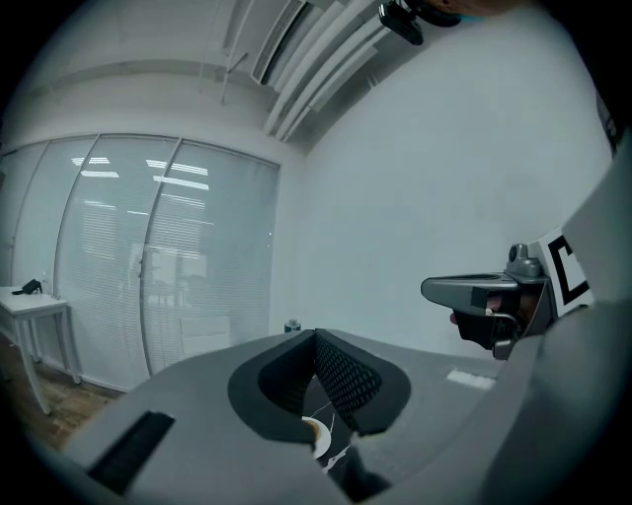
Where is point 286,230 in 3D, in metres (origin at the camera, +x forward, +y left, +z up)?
(1.427, 0.284, 0.227)

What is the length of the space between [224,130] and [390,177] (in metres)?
1.67

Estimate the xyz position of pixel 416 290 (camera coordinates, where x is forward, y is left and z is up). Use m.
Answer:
(0.540, -0.413, -0.153)

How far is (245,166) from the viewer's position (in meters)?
1.29

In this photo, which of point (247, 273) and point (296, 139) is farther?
point (296, 139)

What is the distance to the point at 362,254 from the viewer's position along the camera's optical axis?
31.54 inches

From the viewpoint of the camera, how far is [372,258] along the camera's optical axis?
2.441 ft

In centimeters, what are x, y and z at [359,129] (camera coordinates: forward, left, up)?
(91.2, -33.1, 93.7)

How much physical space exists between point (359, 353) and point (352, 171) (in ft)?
3.62

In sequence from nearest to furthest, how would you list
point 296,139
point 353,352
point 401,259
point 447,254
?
point 353,352 < point 447,254 < point 401,259 < point 296,139

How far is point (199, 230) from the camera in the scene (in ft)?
3.42

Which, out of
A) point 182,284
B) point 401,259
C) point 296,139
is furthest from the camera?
point 296,139

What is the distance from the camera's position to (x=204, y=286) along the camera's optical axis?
40.10 inches

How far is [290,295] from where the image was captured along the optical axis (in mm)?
1370

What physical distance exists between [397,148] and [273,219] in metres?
1.17

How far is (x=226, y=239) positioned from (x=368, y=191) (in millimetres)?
1148

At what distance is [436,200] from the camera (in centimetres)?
49.7

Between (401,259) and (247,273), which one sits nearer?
(401,259)

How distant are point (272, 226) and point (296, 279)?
22.21 inches

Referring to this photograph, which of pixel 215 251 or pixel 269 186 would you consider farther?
pixel 269 186

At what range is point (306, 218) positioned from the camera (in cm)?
139.1

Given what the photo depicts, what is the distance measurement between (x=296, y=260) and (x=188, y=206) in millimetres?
1091

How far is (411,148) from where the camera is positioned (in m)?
0.59
